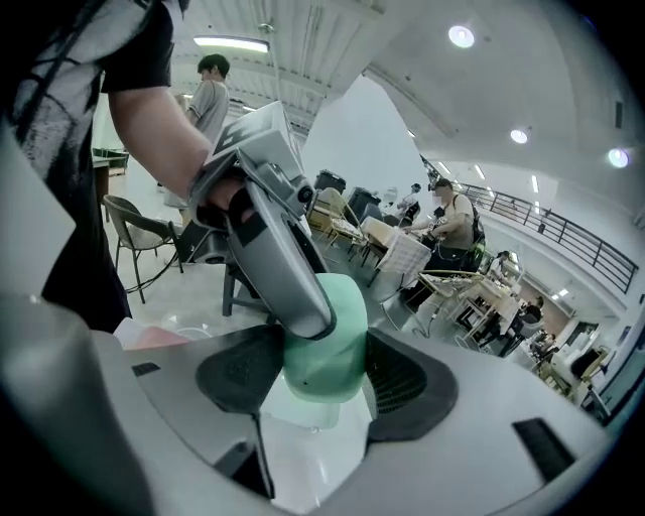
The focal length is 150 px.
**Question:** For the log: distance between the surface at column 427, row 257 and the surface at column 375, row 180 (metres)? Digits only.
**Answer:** 2.44

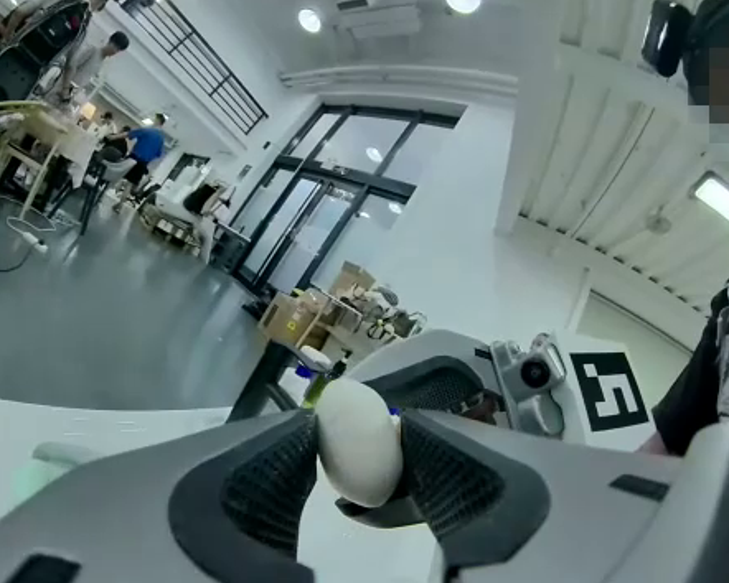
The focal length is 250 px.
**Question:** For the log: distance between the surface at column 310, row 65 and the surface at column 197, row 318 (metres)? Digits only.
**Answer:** 6.15

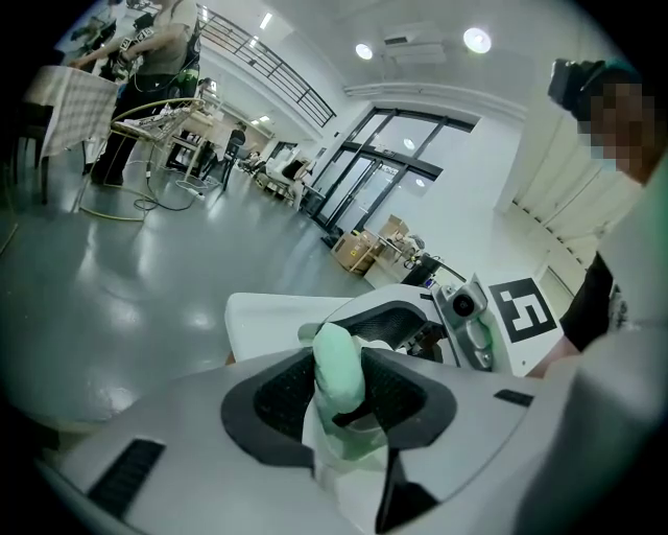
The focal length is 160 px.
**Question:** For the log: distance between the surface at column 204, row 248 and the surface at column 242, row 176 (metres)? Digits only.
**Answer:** 3.97

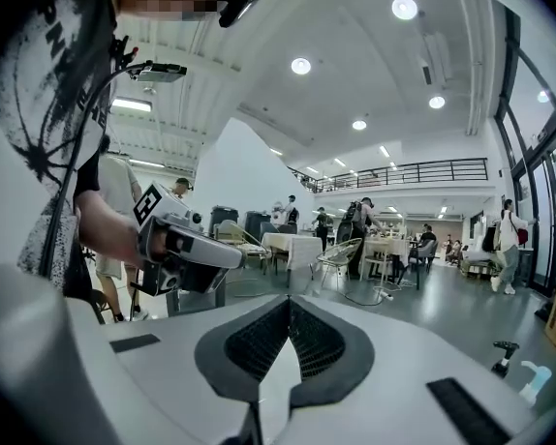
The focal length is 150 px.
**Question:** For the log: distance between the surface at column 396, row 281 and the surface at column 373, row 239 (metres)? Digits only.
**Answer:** 0.85

